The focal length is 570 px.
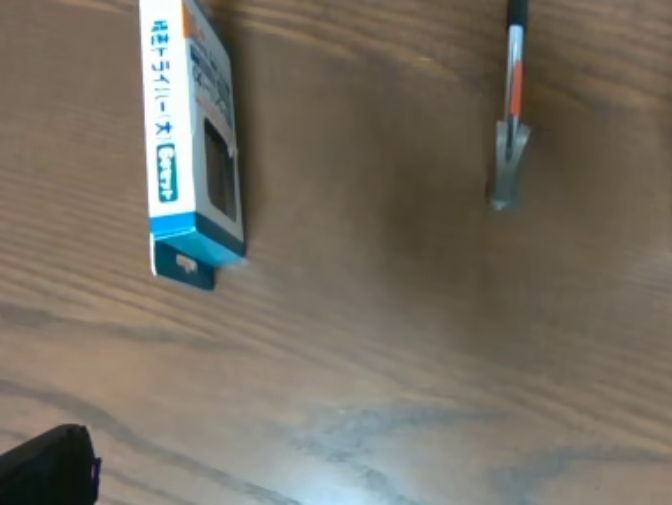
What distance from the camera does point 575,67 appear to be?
0.33 meters

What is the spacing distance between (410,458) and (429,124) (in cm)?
18.7

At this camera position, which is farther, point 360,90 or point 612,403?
point 360,90

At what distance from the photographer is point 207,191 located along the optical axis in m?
0.28

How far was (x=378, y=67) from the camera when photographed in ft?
1.13

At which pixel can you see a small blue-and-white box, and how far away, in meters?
(191,124), 0.271 meters

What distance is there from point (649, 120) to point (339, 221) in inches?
7.49

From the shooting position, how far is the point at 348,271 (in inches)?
12.72

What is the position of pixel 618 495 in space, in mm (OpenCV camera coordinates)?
(146, 126, 281)

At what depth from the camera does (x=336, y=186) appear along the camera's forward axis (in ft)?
1.09

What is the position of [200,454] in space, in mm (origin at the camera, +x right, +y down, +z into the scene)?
(-71, 108, 316)

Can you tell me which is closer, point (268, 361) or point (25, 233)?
point (268, 361)

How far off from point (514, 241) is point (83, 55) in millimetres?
287

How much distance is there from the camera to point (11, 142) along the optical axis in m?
0.37

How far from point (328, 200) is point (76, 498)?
0.819 feet

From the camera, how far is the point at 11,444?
33.3 cm

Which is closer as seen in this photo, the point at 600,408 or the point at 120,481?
the point at 600,408

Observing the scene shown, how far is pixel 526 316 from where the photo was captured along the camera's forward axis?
0.30 meters
